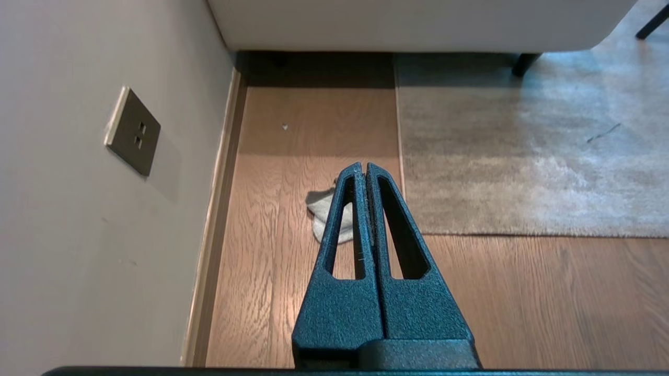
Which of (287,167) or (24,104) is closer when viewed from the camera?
(24,104)

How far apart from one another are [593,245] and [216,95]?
880 millimetres

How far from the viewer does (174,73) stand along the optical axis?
0.535 m

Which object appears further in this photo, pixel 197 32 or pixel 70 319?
pixel 197 32

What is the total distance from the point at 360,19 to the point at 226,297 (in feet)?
2.071

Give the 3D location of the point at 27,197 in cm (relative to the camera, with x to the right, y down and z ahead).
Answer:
(-25.9, 0.3, 28.4)

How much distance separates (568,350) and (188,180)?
30.93 inches

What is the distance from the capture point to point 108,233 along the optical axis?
38.8cm

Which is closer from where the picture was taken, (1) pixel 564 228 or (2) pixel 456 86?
(1) pixel 564 228

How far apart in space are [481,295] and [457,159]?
314 millimetres

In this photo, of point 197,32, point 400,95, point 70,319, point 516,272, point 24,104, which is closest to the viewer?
point 24,104

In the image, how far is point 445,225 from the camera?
75.1 centimetres

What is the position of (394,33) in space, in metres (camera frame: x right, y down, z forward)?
(0.124, -0.343, 0.721)

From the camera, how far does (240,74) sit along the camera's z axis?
86.6 cm

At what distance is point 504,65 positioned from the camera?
928 millimetres

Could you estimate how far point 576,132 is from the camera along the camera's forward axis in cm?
84.3

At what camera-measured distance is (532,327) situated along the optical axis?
0.676 metres

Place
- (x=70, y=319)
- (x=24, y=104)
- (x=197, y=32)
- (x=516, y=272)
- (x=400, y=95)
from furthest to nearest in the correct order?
(x=400, y=95) > (x=516, y=272) > (x=197, y=32) > (x=70, y=319) > (x=24, y=104)

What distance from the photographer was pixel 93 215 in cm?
36.2

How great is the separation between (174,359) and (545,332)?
0.692 metres

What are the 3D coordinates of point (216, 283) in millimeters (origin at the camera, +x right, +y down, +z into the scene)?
(-248, 185, 706)

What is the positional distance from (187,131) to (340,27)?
37.7cm

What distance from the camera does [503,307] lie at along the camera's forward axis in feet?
2.266
